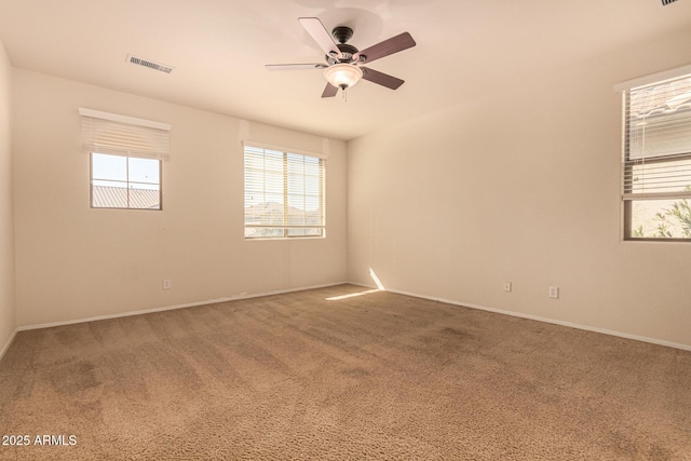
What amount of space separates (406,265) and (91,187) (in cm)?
427

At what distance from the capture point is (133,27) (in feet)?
8.43

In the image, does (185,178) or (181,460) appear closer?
(181,460)

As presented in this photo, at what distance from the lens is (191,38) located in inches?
106

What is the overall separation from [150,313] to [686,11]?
595 centimetres

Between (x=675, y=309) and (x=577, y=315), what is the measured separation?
74cm

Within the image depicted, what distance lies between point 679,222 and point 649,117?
1.00 metres

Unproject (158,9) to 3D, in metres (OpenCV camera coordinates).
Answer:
(-1.40, -1.66, 2.35)

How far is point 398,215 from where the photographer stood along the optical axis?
5105 millimetres

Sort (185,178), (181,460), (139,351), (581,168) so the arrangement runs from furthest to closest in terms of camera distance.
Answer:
1. (185,178)
2. (581,168)
3. (139,351)
4. (181,460)

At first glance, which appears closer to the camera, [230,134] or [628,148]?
[628,148]

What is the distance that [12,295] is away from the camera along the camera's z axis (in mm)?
3105

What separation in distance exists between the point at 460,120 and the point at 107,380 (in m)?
4.59

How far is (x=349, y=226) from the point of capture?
19.8 feet

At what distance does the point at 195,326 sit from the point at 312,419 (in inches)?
87.3

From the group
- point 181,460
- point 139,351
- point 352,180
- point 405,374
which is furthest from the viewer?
point 352,180

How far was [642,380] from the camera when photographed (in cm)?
217

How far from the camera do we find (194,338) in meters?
3.05

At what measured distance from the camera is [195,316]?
3.79m

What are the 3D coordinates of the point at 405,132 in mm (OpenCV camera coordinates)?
(949, -1555, 4969)

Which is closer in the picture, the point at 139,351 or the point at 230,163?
the point at 139,351

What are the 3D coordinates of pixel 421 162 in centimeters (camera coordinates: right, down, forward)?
(115, -103, 475)

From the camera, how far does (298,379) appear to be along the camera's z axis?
87.0 inches
